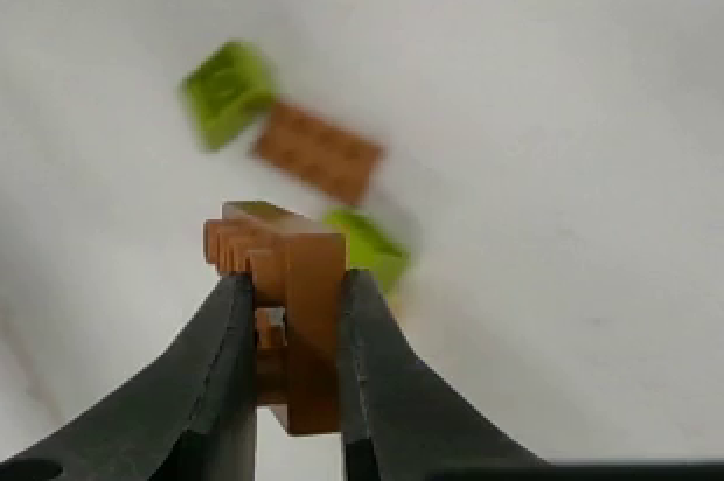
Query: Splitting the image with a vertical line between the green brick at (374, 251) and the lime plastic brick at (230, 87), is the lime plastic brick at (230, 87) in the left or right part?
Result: Left.
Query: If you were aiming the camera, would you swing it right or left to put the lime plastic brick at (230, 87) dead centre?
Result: Left.
